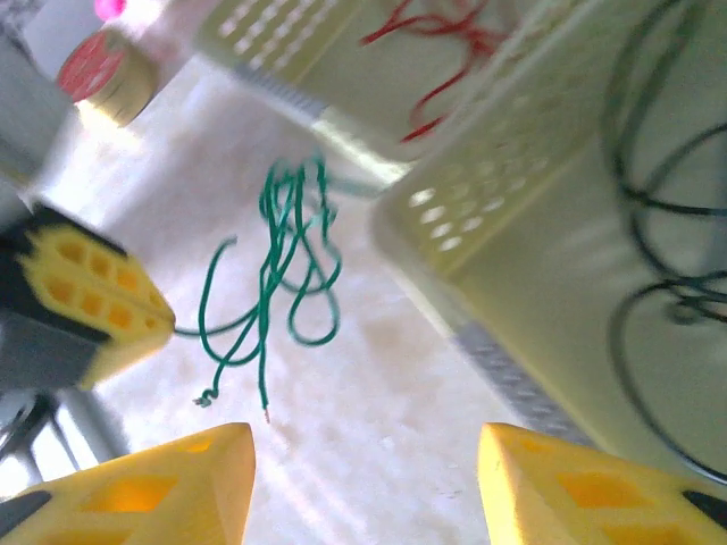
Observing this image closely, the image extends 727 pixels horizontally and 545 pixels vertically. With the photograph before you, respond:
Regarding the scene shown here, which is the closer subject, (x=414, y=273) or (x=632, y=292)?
(x=414, y=273)

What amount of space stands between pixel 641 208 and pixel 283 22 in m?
0.269

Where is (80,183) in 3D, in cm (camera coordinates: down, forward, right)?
(-9.2, 43.5, -27.9)

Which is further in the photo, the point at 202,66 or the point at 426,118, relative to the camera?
the point at 202,66

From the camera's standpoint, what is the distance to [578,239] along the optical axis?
0.227 m

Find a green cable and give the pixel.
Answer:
(280, 261)

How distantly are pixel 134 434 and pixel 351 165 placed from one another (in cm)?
23.7

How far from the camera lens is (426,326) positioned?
0.247m

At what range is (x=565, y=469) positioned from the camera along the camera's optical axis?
0.071m

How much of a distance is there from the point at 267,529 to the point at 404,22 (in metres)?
0.346

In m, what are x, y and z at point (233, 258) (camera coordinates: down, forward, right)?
(-0.014, 0.321, -0.094)

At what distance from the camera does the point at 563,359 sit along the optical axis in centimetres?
21.2

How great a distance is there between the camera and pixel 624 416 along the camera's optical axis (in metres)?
0.195

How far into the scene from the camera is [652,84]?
23.6cm

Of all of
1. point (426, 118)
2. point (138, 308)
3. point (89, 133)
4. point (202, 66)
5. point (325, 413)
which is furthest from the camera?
point (89, 133)

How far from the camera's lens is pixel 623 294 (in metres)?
0.211

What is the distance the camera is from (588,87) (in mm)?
210

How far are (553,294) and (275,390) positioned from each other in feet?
0.550
